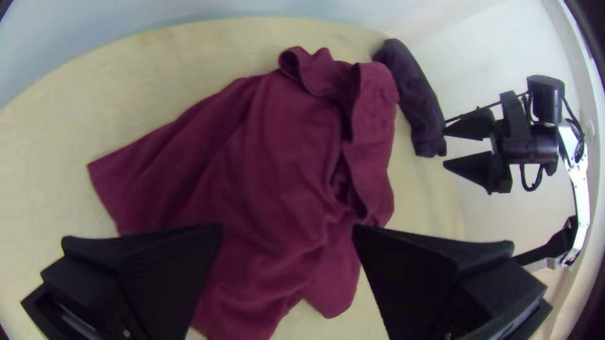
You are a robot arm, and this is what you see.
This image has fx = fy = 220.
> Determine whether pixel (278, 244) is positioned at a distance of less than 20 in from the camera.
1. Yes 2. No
1
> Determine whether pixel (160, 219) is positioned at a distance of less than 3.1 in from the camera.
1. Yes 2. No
2
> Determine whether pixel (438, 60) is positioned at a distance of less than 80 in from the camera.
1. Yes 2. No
1
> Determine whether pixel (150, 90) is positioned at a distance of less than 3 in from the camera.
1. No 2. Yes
1
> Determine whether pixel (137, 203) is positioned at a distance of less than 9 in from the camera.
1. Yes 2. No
1
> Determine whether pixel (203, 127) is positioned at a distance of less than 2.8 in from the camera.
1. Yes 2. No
2
